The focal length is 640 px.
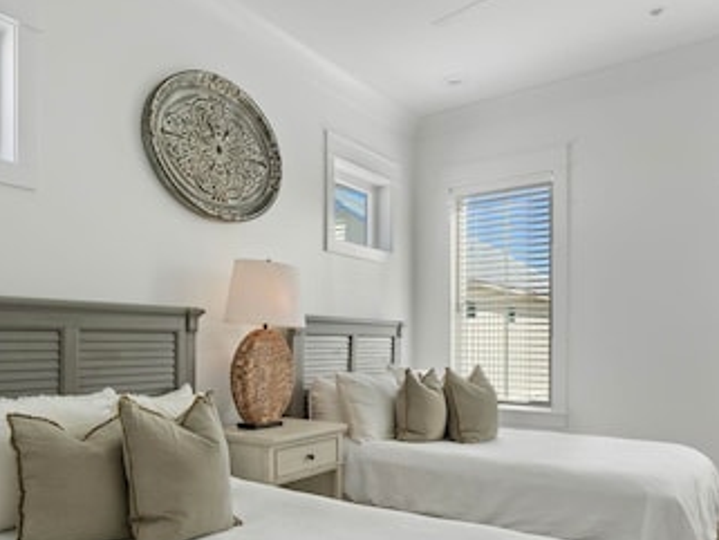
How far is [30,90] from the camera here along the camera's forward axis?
237 centimetres

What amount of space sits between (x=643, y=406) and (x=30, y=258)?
3.83 metres

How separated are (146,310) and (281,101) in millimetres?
1763

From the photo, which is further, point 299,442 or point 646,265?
point 646,265

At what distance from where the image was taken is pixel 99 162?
266cm

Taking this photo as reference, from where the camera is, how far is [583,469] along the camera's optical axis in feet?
9.42

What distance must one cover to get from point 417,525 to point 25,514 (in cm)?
112

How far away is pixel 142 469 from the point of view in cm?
162

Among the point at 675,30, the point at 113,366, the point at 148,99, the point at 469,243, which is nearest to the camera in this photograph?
the point at 113,366

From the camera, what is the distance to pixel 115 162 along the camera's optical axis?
274 centimetres

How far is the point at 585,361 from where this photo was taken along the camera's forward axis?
4619 millimetres

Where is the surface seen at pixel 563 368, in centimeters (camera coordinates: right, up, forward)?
(134, -70, 469)

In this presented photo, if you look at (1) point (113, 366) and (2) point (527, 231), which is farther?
(2) point (527, 231)

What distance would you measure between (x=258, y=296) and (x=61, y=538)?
5.34ft

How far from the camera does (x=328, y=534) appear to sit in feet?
5.76

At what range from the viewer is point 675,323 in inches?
173

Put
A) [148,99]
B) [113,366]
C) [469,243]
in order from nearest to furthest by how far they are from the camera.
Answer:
[113,366] → [148,99] → [469,243]

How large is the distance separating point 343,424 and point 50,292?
1.64 metres

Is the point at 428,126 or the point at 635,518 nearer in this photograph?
the point at 635,518

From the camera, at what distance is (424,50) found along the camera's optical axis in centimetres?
418

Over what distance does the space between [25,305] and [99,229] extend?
1.97 feet

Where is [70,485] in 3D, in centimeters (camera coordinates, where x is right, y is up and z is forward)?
(-78, -58, 155)

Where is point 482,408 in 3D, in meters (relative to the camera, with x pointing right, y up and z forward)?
(0.64, -0.77, 3.59)
